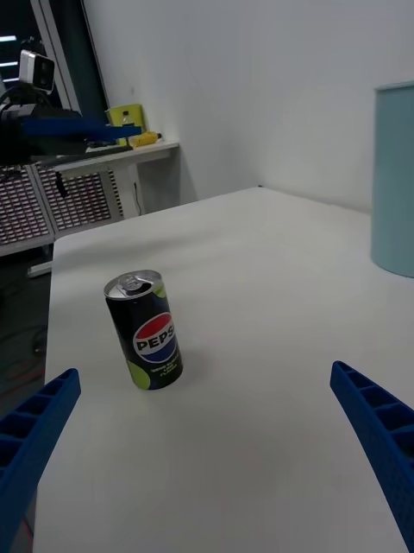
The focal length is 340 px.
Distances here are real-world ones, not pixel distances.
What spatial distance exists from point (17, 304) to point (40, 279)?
0.41 m

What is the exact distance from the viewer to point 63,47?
2.90 metres

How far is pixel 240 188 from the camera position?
1.19 metres

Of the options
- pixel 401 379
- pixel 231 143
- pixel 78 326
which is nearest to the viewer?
pixel 401 379

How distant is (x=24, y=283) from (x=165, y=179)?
154.9cm

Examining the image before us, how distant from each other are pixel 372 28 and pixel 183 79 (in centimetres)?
97.0

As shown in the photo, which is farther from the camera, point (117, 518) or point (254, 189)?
point (254, 189)

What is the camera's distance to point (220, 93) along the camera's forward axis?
1.11 metres

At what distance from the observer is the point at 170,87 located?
1.53m

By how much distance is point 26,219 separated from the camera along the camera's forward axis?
3.21 m

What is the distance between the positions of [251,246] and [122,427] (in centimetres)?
39.7

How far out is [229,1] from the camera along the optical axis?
0.90 meters

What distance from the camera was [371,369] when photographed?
30.2cm

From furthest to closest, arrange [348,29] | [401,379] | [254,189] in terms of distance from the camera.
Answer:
[254,189] → [348,29] → [401,379]

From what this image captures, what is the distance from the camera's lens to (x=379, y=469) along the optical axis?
0.340ft

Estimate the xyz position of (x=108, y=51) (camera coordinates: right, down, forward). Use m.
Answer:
(-0.711, -1.695, 2.497)

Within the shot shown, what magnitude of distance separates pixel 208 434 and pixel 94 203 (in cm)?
337.9

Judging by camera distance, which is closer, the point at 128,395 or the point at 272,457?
the point at 272,457

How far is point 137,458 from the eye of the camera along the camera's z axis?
258mm

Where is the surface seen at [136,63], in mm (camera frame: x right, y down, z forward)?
(-381, -1227, 1912)

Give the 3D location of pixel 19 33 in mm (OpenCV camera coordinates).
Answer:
(-1504, -2005, 2739)

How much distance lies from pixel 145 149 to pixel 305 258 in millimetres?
1320
